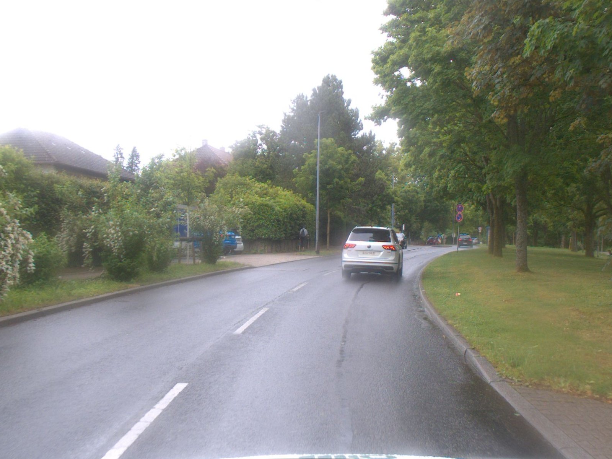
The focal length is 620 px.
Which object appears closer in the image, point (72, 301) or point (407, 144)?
point (72, 301)

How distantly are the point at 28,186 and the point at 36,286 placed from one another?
4542 millimetres

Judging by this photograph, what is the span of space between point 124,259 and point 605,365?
10.9 meters

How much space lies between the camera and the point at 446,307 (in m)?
11.6

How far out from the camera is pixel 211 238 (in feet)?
75.9

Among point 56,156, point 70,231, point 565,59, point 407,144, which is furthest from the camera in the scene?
point 56,156

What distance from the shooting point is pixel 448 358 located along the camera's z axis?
25.3 feet

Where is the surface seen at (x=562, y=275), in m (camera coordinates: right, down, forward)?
(7.64, 1.30, 18.26)

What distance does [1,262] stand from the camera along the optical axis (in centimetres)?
939

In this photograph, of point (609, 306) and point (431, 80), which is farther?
point (431, 80)

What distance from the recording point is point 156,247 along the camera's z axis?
17.8m

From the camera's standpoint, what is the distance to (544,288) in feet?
50.1

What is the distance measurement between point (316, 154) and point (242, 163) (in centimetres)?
1280

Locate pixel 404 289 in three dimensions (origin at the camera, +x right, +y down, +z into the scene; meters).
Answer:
(2.62, 1.50, 16.28)

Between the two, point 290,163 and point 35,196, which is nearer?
point 35,196

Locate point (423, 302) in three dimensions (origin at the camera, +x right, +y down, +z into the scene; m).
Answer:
(2.64, 1.55, 13.81)

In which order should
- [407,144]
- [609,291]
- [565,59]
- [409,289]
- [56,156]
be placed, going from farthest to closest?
[56,156] > [407,144] > [409,289] > [609,291] > [565,59]

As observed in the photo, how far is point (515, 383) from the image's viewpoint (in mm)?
6277

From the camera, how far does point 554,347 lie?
24.9 feet

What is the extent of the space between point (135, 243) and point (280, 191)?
92.9 ft

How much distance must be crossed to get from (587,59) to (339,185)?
32480 mm

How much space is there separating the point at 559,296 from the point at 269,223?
25200 mm

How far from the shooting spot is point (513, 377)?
650 cm
